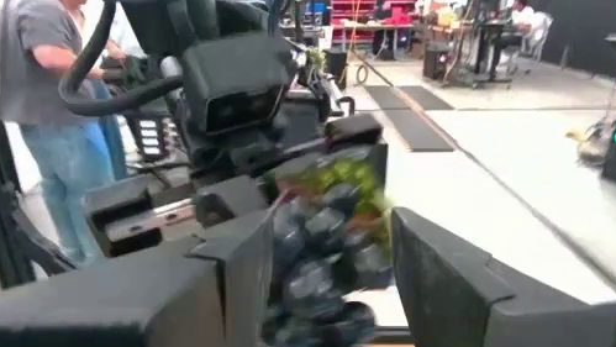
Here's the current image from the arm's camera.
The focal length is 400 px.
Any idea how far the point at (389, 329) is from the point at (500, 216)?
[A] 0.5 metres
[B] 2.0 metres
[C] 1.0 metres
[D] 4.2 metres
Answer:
B
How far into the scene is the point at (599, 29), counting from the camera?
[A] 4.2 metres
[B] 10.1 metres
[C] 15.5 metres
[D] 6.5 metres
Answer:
A
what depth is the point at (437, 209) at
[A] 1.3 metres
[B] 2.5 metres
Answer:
B
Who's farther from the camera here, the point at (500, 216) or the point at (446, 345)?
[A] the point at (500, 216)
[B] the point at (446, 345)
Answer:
A
